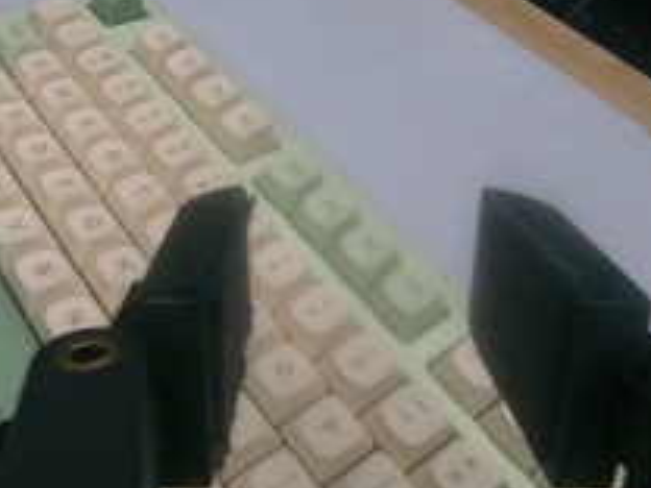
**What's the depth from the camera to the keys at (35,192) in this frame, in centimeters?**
20.5 cm

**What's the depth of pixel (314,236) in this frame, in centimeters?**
21.1 cm

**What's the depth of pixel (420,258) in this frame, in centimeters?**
20.9 cm

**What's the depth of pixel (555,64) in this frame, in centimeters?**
40.4 cm

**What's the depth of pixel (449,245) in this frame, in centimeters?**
27.1 cm

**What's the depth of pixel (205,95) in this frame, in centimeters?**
24.0 cm

